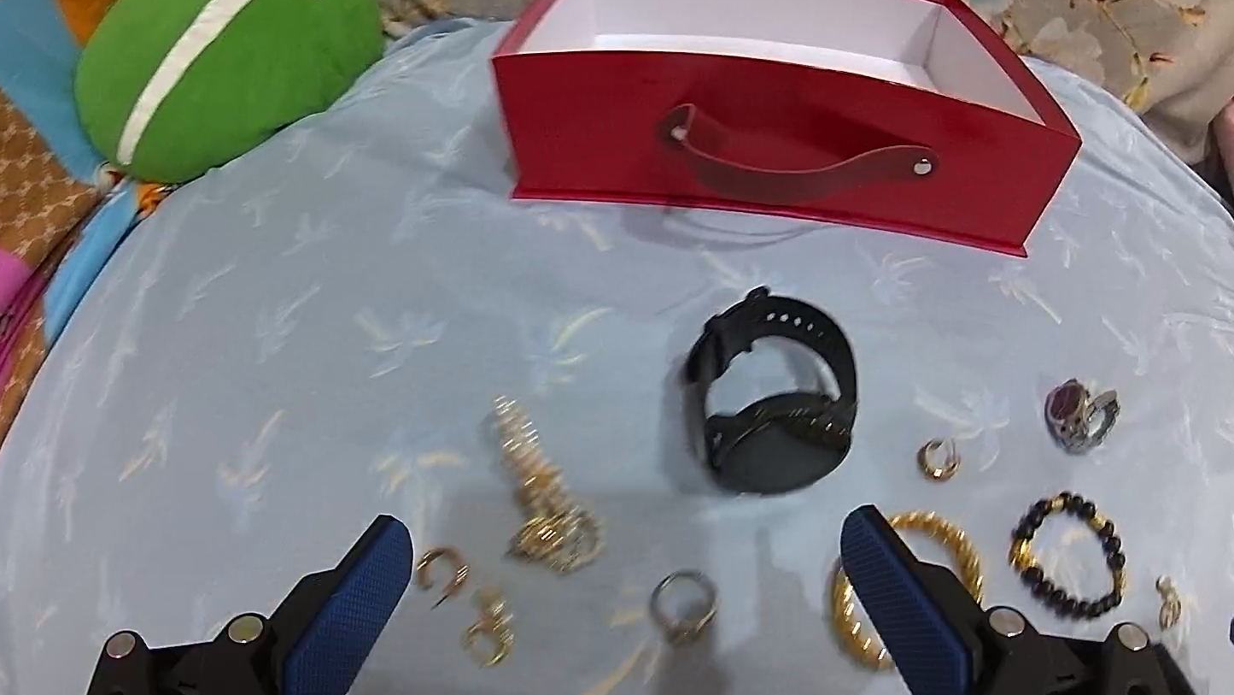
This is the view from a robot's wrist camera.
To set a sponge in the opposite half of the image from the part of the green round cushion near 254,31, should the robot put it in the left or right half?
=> Right
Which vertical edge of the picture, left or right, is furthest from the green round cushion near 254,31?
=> Right
